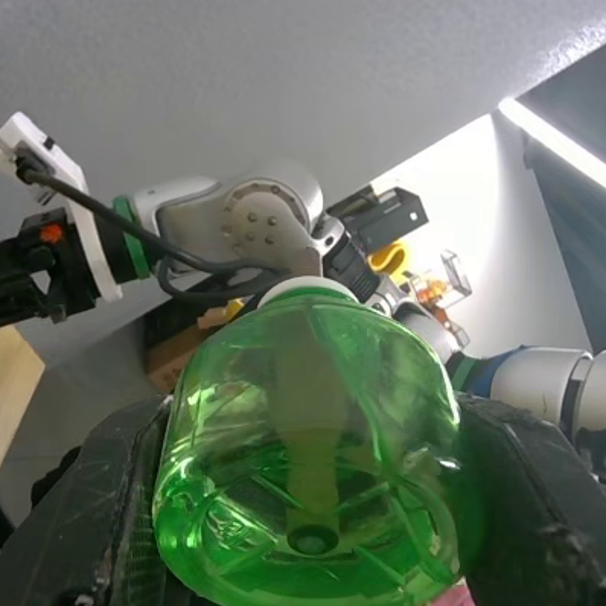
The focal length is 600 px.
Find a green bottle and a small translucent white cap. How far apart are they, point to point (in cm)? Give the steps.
Green bottle: at (312, 486), depth ≈ 7.4 cm
Small translucent white cap: at (299, 282), depth ≈ 10.2 cm
Difference across the image ≈ 2.9 cm
Depth difference = 10.2 − 7.4 = 2.8 cm
Distance = √(difference across the image² + depth difference²) = √(2.9² + 2.8²) = 4.0 cm
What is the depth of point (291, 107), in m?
0.766
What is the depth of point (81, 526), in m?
0.065
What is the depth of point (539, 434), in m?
0.075
